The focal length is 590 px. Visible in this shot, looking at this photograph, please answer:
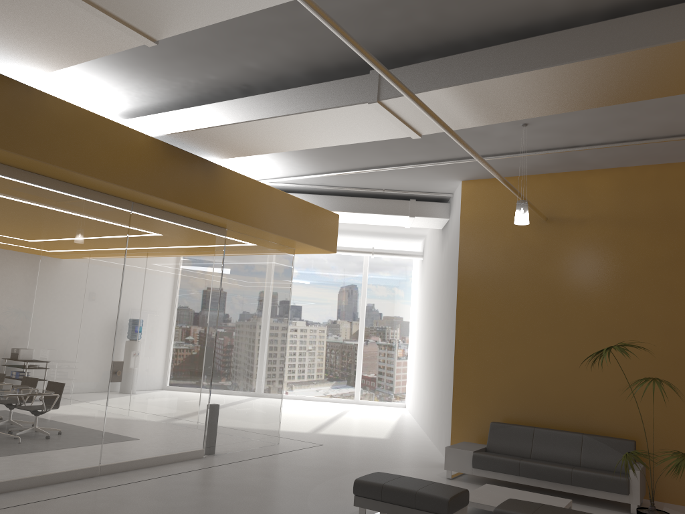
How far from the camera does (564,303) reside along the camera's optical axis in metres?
8.63

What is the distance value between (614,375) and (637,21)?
5204mm

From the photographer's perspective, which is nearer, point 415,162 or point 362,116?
point 362,116

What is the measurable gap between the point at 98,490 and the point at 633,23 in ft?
21.9

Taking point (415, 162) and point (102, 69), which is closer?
point (102, 69)

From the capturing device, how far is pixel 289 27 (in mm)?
5329

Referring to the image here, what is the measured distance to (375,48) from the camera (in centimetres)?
561

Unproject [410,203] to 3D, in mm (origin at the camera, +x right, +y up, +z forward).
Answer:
(1247, 977, 10893)

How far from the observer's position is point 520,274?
355 inches

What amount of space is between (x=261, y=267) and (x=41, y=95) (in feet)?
14.4

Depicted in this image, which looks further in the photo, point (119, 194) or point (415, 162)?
point (415, 162)

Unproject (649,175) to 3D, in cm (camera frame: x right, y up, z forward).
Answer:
(430, 115, 830)

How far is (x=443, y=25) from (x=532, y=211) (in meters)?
4.63

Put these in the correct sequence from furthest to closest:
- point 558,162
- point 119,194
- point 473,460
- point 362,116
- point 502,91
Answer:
point 558,162, point 473,460, point 119,194, point 362,116, point 502,91

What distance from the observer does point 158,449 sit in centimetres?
769

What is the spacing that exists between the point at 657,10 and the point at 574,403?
5.60 meters

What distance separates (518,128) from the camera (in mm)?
7343

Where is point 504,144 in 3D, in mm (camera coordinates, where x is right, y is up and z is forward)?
(2165, 1504, 7917)

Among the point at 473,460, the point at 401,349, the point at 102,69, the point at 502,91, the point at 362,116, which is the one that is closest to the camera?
the point at 502,91

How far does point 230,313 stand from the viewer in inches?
349

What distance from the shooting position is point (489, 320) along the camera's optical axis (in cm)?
916

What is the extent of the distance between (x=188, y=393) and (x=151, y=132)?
3515mm

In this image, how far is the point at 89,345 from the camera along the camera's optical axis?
6851 mm
